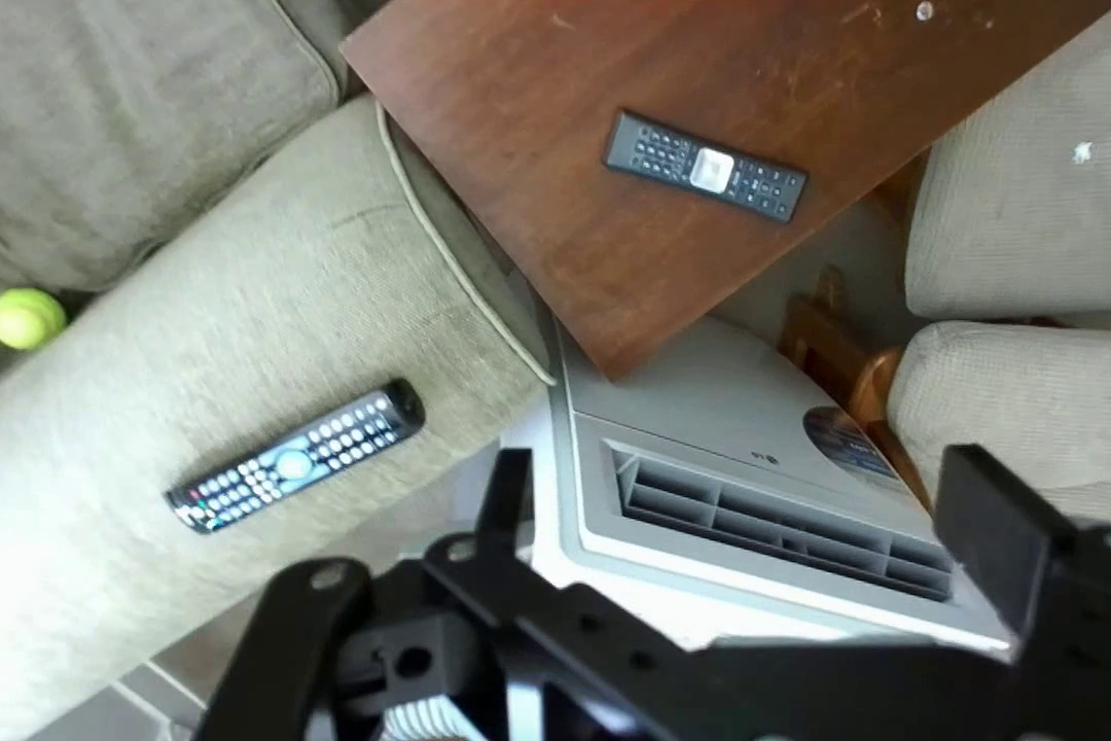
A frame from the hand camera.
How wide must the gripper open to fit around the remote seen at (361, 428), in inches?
Somewhere near 1.7 inches.

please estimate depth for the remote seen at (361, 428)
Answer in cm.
Around 58.8 centimeters.

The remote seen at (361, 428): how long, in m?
Roughly 0.205 meters at its longest.

